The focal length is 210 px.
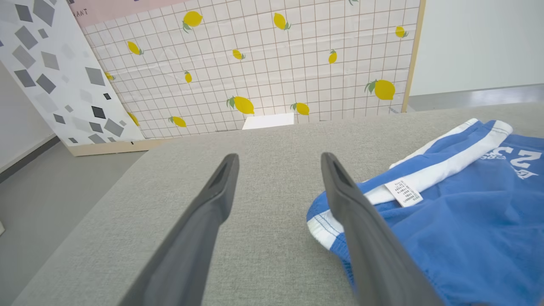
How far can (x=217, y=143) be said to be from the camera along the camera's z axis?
1.356 ft

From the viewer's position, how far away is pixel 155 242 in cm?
24.5

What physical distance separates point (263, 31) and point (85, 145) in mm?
1217

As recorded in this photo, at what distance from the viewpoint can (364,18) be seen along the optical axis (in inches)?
27.79

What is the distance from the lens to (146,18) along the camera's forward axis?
767 millimetres

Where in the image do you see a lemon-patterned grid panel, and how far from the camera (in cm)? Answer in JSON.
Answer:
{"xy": [254, 63], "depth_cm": 83.2}

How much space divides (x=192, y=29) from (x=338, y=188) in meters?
0.884

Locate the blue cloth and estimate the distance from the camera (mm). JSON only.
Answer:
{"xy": [446, 221], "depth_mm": 160}

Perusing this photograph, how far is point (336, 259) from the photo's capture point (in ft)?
0.632

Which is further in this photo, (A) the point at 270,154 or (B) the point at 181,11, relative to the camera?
(B) the point at 181,11

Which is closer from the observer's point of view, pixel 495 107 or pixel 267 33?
pixel 495 107

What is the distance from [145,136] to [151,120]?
0.417 ft

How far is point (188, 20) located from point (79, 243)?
0.770 metres

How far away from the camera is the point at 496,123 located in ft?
0.919

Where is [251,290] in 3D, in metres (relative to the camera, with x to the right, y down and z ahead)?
(-0.015, 0.131, 0.186)

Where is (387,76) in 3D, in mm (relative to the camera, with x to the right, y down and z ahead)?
(468, -273, 807)

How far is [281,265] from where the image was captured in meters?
0.198

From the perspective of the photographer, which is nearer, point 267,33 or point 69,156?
point 267,33

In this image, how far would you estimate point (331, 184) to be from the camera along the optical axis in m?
0.095
